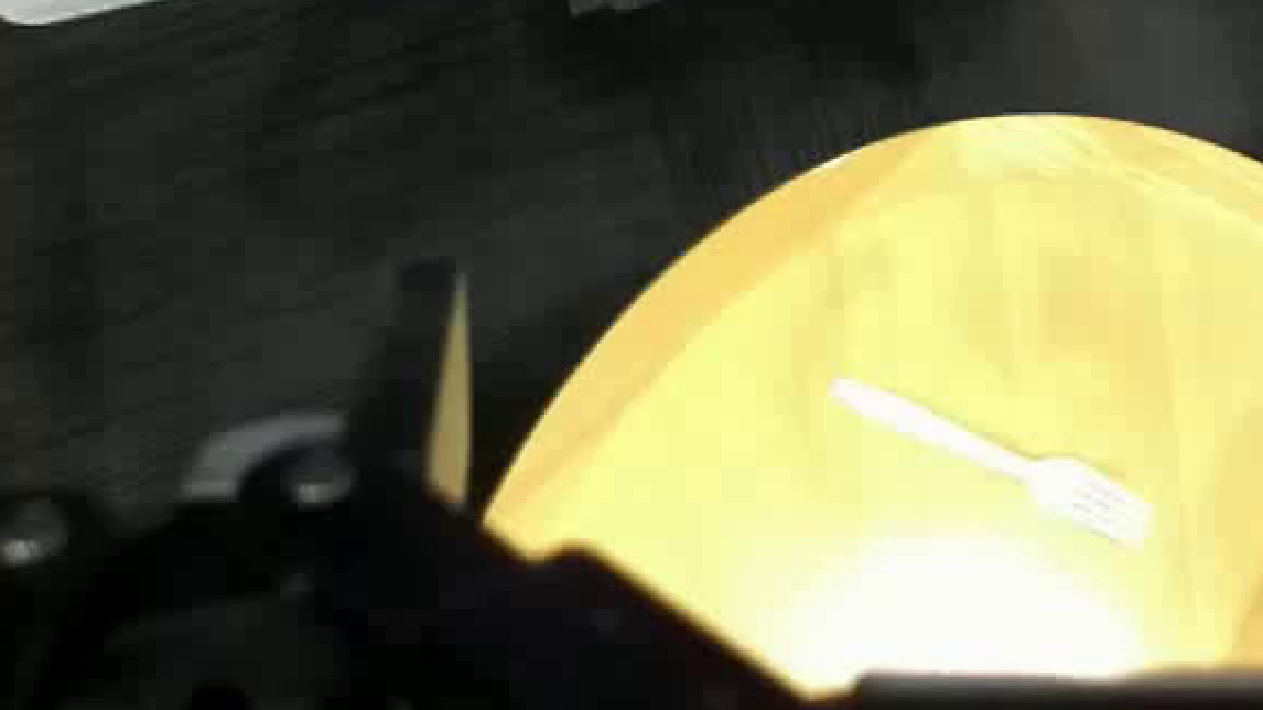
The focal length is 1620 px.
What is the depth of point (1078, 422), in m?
0.756
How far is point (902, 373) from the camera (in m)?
0.745
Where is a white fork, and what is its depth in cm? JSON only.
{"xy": [1074, 492], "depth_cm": 76.0}
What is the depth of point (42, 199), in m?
1.216
